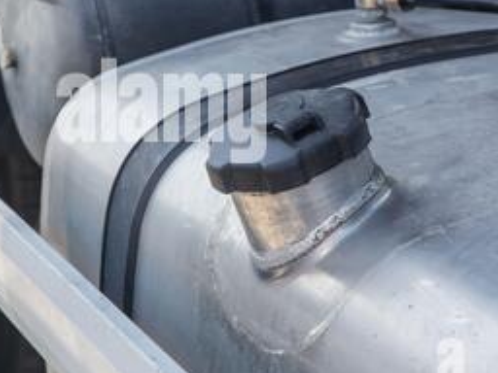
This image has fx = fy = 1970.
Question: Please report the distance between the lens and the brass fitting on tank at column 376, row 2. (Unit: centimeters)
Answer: Looks like 171.8 centimeters.

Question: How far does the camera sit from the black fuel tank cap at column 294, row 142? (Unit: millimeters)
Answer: I'd estimate 1396 millimeters.

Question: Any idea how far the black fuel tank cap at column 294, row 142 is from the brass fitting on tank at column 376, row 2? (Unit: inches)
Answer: roughly 14.0 inches

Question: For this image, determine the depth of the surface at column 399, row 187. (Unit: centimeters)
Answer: Roughly 144.0 centimeters from the viewpoint.

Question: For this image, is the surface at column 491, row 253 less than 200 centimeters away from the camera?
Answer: yes

